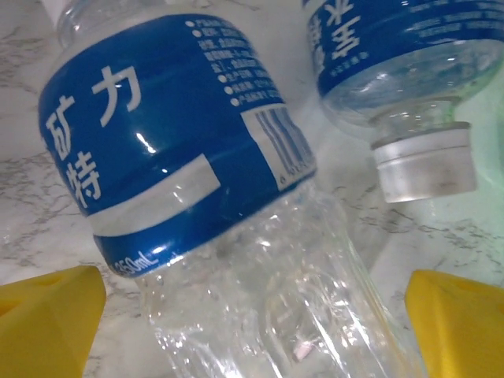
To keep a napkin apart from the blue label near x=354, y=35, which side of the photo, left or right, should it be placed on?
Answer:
Left.
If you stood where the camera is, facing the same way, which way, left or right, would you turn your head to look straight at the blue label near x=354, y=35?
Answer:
Right.
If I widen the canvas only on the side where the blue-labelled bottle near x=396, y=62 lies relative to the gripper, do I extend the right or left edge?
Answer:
Right.
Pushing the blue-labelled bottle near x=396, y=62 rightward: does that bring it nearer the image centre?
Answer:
No.
